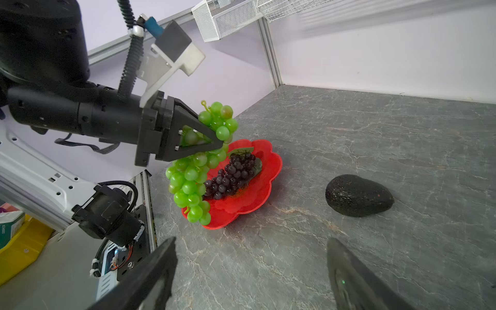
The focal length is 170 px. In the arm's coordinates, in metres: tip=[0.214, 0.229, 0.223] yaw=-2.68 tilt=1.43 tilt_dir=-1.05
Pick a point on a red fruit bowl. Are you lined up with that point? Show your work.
Red fruit bowl: pixel (250, 197)
Going straight down, the gripper lands: below the image
Gap right in the image: about -0.076 m
Gap up in the image: about 0.221 m
Image right, in the arm's axes = (cos(yaw), sin(yaw)) = (cos(-2.68), sin(-2.68)) = (-0.895, -0.445)
Image up, in the arm's axes = (-sin(yaw), cos(yaw)) = (0.445, -0.895)
Move = gap right * image right + gap up * image up = -0.076 * (-0.895, -0.445) + 0.221 * (0.445, -0.895) = (0.166, -0.164) m
New position = tip + move = (0.214, 0.229) + (0.166, -0.164) = (0.380, 0.065) m
Length of the move = sqrt(0.166^2 + (-0.164)^2) = 0.233 m
Lined up (within 0.02 m)? 0.233 >= 0.02, so no
